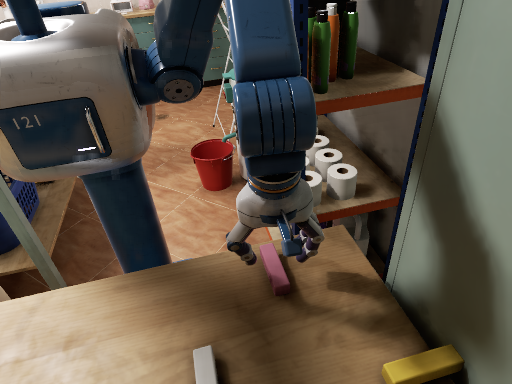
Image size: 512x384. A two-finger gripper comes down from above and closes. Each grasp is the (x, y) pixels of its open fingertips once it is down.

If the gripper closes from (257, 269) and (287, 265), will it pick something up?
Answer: Yes

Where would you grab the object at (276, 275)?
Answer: [[259, 274], [288, 267]]

